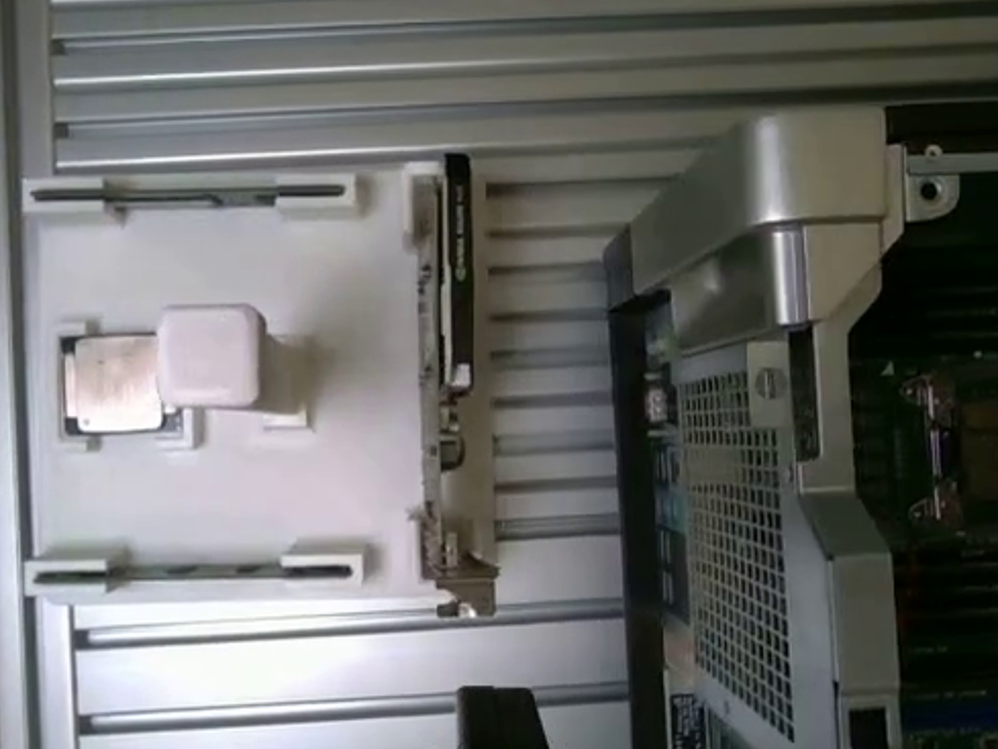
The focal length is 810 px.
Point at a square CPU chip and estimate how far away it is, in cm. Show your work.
Location: (109, 382)
Edge pixels: (118, 335), (122, 433)
Size in pixels = √((122 − 118)² + (433 − 335)²) = 98 px
Actual size ≈ 4.3 cm
Depth = focal length × actual size ÷ size in pixels = 810 × 4.3 ÷ 98 = 35.5 cm
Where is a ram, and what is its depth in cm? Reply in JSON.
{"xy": [243, 194], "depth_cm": 35.1}
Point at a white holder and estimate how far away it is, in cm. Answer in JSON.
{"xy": [335, 482], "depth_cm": 36.5}
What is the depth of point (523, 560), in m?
0.38
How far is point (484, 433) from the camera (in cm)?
37.2
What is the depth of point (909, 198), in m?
0.21
